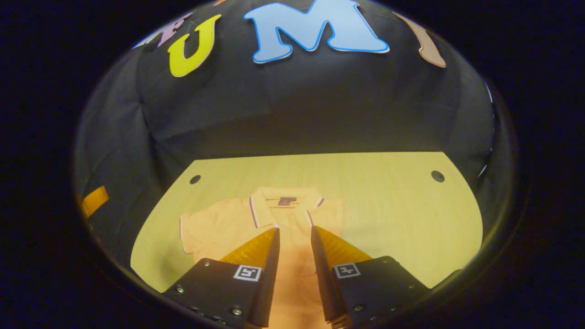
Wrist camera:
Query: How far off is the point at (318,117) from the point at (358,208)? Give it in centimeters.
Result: 30.7 centimeters
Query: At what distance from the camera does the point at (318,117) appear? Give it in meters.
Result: 0.410 meters
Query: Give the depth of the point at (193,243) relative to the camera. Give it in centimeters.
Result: 25.5 centimeters
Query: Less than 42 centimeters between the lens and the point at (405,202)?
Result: yes
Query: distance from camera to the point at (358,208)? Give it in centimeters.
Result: 29.8 centimeters
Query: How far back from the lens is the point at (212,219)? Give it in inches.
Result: 12.4 inches
